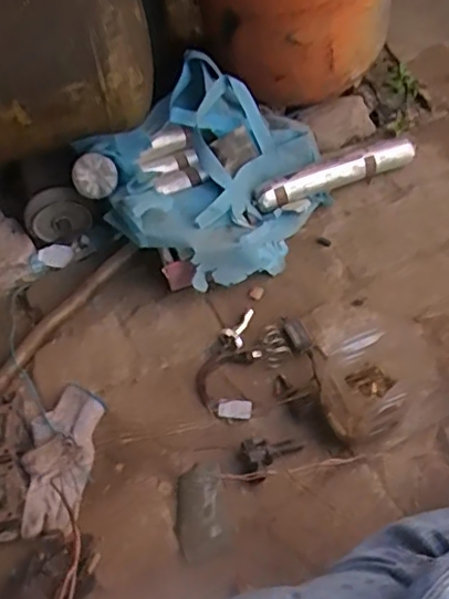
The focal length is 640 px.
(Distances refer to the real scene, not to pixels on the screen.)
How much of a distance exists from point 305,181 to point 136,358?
0.382m

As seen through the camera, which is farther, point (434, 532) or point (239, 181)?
point (239, 181)

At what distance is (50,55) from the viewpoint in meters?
0.855

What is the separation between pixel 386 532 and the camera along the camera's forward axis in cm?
62.1

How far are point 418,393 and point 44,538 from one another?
20.31 inches

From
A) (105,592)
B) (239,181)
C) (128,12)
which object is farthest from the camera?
(239,181)

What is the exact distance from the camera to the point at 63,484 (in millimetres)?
807

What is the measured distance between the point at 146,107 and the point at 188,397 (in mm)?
449

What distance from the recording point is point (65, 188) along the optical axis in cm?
101.4

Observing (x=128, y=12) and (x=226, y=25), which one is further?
(x=226, y=25)

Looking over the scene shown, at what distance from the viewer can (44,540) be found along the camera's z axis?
2.552 feet

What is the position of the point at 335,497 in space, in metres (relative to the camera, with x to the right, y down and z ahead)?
(0.141, 0.252, 0.796)

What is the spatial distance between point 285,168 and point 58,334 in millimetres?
445

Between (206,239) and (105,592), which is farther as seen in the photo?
(206,239)

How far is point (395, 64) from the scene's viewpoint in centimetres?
117.6

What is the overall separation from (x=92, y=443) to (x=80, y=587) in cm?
18.5

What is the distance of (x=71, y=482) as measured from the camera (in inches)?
32.43

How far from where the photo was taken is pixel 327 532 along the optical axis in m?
0.778

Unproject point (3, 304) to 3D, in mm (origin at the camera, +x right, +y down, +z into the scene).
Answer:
(-347, 8, 1006)

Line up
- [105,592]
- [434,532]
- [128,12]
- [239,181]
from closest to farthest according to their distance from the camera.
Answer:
[434,532], [105,592], [128,12], [239,181]

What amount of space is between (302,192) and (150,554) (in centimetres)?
58.1

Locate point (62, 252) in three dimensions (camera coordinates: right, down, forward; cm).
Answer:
(-26.6, -7.6, 105.5)

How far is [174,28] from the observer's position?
4.358ft
